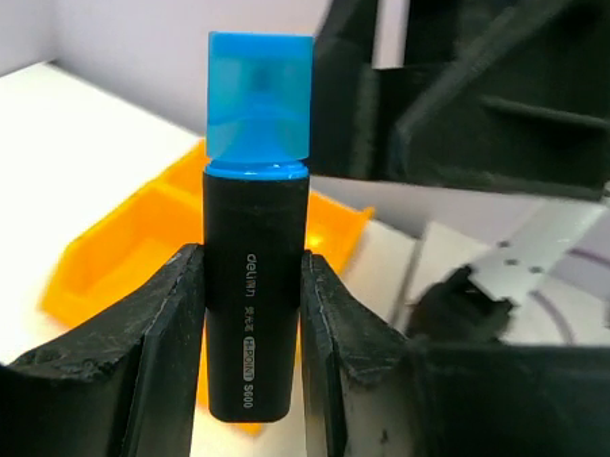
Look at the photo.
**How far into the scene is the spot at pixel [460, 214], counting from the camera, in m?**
0.796m

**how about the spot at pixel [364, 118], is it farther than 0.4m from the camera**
nope

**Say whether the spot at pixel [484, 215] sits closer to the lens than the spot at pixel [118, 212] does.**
nope

